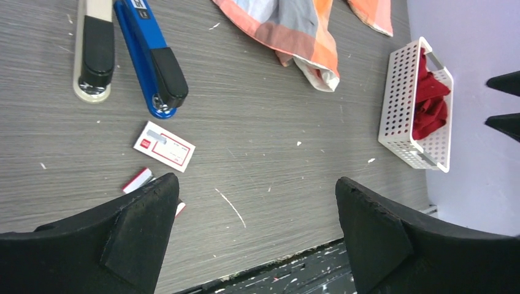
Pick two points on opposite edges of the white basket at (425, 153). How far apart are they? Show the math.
Actual span ~ 32.8 cm
Edges: (413, 167), (419, 38)
Apparent span = sqrt((419 - 413)**2 + (167 - 38)**2) = 129 px
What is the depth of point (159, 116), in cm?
33.8
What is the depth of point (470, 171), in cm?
72.5
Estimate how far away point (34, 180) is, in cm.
26.5
